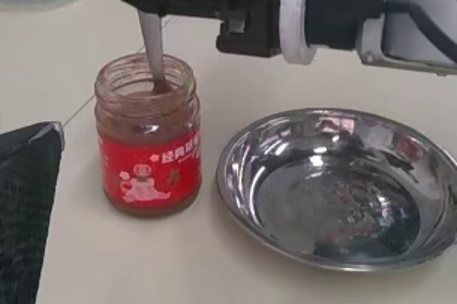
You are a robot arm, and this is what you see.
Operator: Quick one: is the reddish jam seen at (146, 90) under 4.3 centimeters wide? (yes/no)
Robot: no
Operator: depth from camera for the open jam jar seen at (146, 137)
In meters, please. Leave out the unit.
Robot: 0.311
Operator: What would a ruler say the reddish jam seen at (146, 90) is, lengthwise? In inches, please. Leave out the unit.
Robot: 3.5
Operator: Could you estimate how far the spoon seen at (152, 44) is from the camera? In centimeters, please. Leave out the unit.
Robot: 30.7
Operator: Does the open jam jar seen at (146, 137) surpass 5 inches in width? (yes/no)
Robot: no
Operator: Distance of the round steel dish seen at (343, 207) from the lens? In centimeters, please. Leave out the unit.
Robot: 34.4
